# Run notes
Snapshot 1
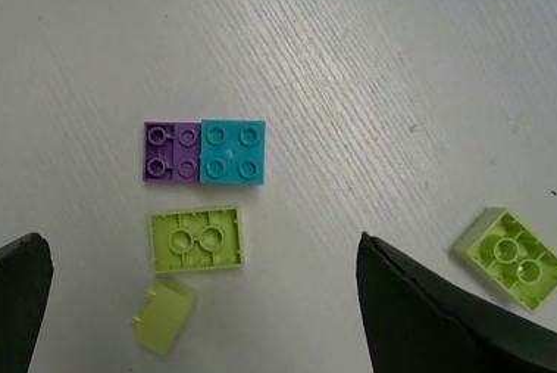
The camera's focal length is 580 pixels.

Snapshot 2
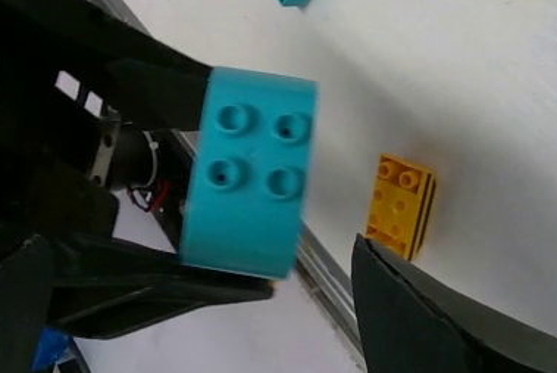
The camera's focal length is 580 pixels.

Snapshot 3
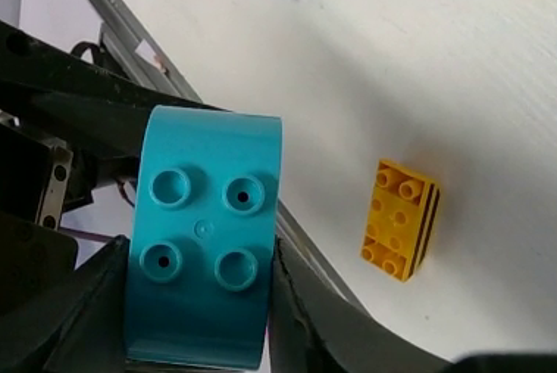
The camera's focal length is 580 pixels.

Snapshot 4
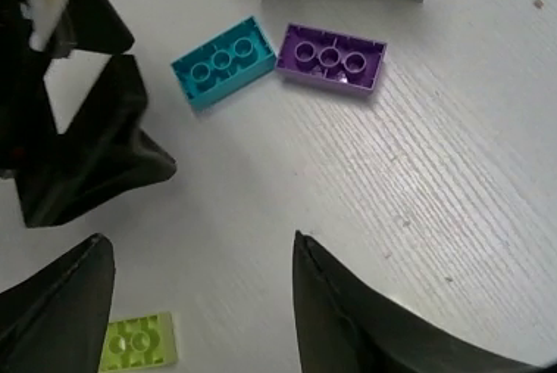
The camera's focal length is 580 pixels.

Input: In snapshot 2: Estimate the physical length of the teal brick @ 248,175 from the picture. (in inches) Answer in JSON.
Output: {"answer_in": 2.3}
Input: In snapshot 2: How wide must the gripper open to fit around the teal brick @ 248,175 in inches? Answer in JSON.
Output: {"answer_in": 1.3}
